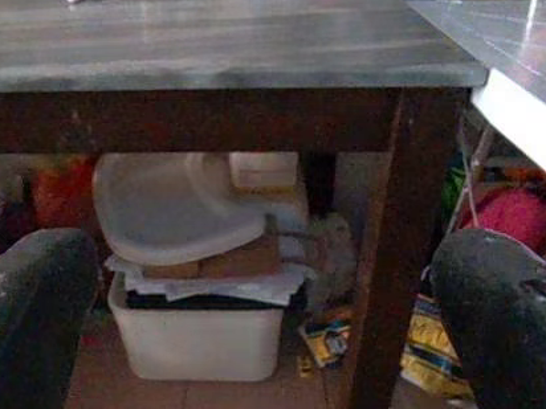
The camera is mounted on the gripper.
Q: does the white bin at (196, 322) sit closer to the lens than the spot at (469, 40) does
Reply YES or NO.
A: NO.
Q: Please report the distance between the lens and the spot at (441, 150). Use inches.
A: Maybe 21.3 in.
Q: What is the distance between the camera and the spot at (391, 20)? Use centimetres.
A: The spot at (391, 20) sits about 64.1 cm away.
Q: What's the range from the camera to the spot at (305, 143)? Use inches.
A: 21.4 in, roughly.
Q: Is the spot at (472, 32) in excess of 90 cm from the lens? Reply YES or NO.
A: NO.
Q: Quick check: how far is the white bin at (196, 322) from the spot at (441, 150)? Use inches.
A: I get 21.6 in.
